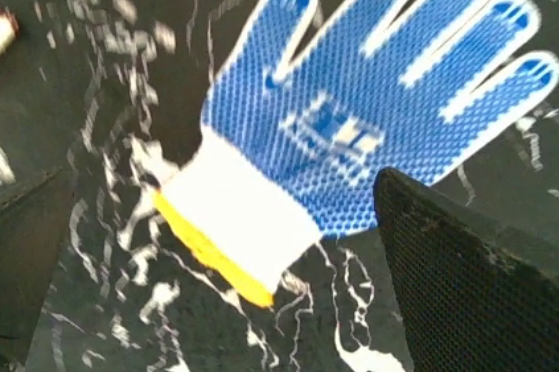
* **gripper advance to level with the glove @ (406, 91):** 10 cm
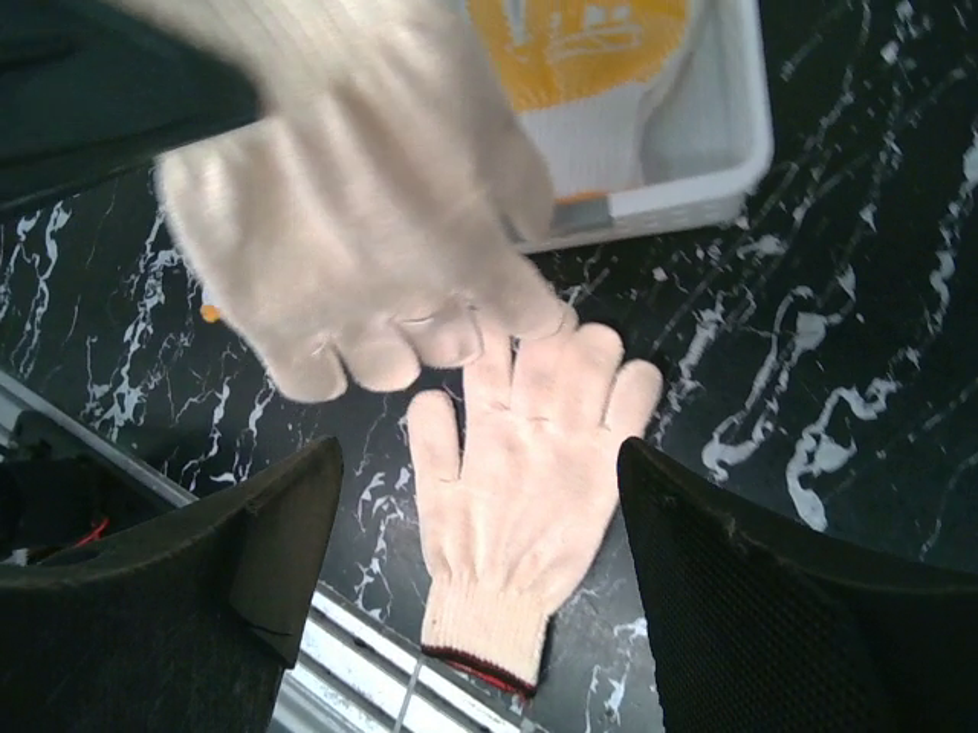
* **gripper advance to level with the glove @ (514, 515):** 8 cm
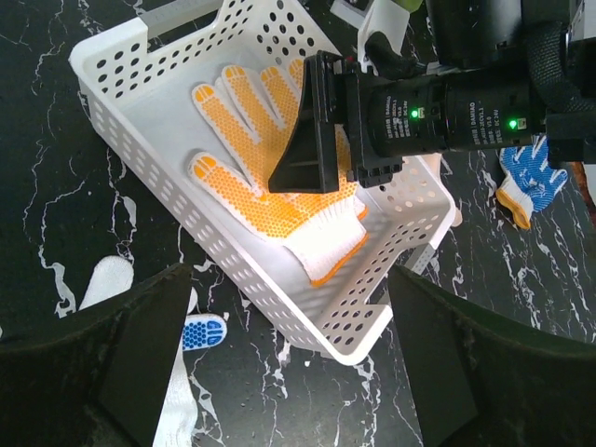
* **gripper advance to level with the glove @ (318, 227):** 15 cm
